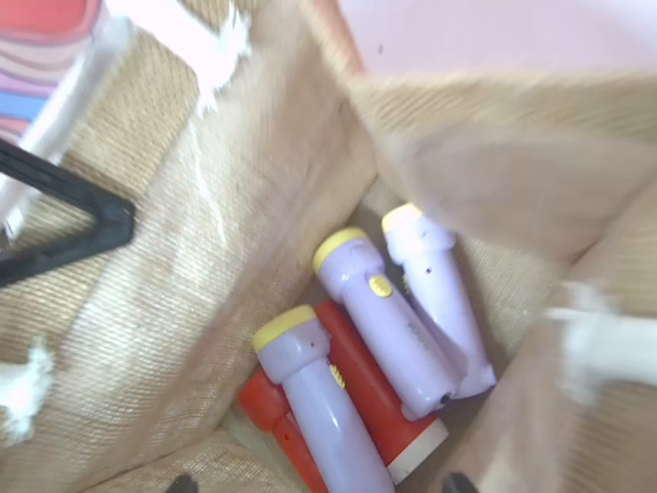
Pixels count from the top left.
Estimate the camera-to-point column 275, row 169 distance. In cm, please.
22.3 centimeters
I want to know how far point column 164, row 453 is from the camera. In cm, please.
26.2 centimeters
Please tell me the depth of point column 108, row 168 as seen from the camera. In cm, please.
17.0 centimeters
